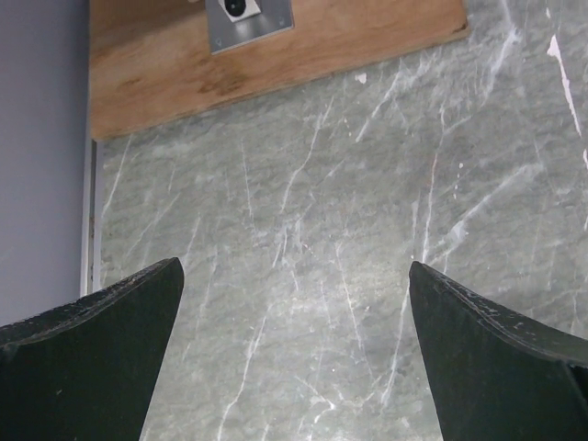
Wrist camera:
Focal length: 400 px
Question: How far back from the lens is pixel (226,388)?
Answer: 38.9 cm

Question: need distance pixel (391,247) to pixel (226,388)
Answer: 21.1 cm

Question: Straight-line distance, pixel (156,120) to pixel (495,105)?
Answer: 36.3 cm

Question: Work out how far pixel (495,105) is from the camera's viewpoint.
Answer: 36.0 cm

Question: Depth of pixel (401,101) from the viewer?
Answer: 38.9 cm

